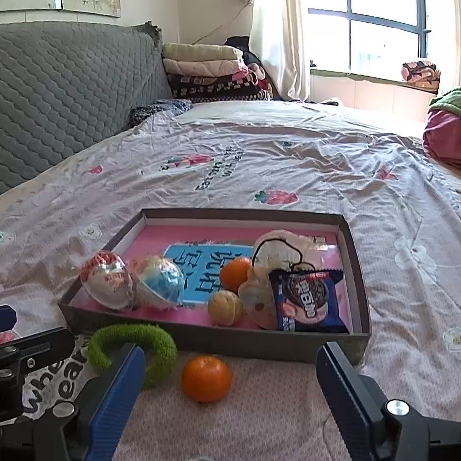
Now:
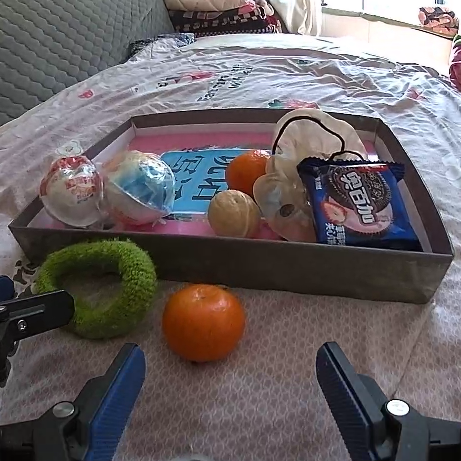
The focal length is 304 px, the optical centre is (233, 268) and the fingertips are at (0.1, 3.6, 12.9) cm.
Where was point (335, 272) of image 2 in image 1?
[289, 347]
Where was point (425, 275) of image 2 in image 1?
[348, 348]
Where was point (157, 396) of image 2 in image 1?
[178, 422]
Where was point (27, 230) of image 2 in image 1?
[75, 309]
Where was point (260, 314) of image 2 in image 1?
[241, 373]
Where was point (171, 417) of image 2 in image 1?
[187, 435]
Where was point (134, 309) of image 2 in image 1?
[164, 371]
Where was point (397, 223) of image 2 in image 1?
[330, 315]
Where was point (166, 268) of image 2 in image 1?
[181, 343]
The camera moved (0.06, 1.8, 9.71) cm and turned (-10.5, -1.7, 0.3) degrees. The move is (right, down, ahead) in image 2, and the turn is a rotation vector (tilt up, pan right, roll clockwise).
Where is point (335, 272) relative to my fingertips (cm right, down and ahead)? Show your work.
Same point in image 1: (289, 347)
Lens distortion: small
Corrected for the turn = (289, 347) rotated by (10.5, 1.7, -0.3) degrees = (297, 290)
Shift in x = 297 − 335 = -38 px
Pixels from centre = 297 − 233 = 64 px
Depth = (focal length × move right − pixels from centre × move ahead) ÷ shift = (304 × 0.06 − 64 × 9.71) ÷ (-38) = (18.24 − 621.44) ÷ (-38) = -603.2 ÷ (-38) = 15.9 cm
Right of the camera ≈ 5.6 cm
Down from the camera ≈ 0.2 cm
Offset = (right, down, depth) − fingertips = (5.6, 0.2, 15.9) − (0.1, 3.6, 12.9) = (5.5, -3.4, 3.0) cm
Between the fingers? no
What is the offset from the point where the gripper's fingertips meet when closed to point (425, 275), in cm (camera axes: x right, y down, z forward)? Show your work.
Same point in image 1: (348, 348)
Lens distortion: too large to triangulate
Depth ≈ 14.1 cm
Right of the camera ≈ 10.4 cm
Down from the camera ≈ 0.4 cm
Offset = (right, down, depth) − fingertips = (10.4, 0.4, 14.1) − (0.1, 3.6, 12.9) = (10.3, -3.2, 1.2) cm
Between the fingers? no
